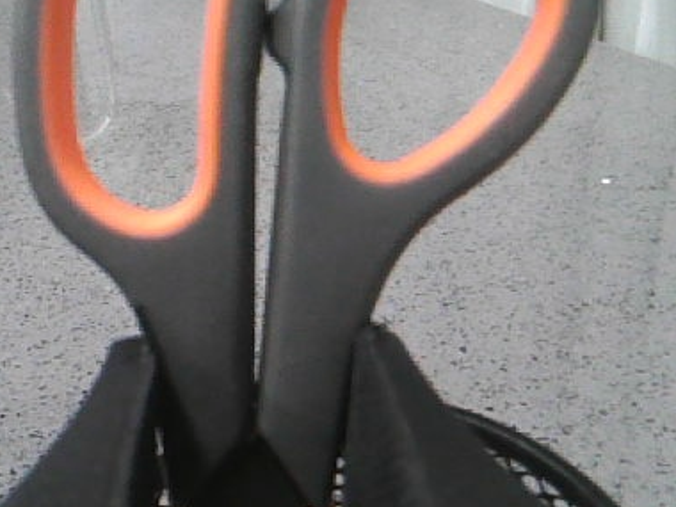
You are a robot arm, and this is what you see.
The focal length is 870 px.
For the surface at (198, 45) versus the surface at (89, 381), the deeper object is the surface at (198, 45).
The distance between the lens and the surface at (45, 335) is 34.5 cm.
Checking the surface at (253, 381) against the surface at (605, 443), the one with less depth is the surface at (253, 381).
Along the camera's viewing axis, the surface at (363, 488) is 10.4 cm out.
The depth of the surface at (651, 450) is 29.0 cm.
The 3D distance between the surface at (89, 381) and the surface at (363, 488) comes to 23.7 cm.
